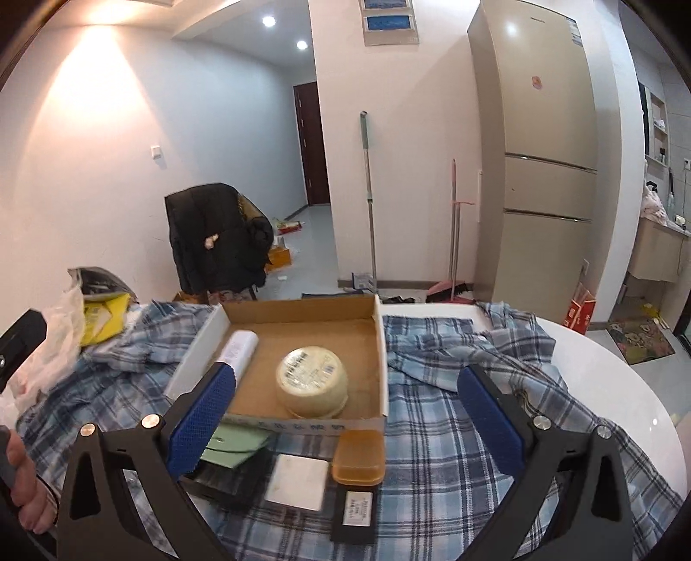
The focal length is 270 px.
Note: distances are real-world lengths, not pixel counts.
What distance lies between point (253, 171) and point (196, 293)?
1.893 metres

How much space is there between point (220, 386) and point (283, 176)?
12.713 ft

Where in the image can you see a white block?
[298, 481]

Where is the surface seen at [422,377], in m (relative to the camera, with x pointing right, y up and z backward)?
(0.088, -0.101, -0.279)

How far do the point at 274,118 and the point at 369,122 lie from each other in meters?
2.485

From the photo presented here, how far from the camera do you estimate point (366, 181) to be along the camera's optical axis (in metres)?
1.487

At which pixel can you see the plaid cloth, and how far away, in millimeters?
(432,453), 201 millimeters

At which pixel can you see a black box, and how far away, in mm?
(356, 516), 145 mm

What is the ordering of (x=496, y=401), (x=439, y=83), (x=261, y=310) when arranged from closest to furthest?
(x=496, y=401)
(x=261, y=310)
(x=439, y=83)

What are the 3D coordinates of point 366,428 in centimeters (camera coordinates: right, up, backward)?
(2.0, -12.6, -21.5)

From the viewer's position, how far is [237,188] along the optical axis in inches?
99.97

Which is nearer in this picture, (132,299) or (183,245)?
(132,299)

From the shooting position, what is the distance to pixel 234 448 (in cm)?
17.5

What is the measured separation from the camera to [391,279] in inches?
71.09

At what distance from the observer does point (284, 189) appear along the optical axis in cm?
357.1

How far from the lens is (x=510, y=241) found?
102.3cm

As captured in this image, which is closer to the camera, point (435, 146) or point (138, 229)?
point (435, 146)

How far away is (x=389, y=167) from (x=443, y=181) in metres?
0.328

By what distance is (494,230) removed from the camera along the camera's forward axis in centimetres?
113.4

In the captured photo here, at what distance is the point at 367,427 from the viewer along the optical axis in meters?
0.214
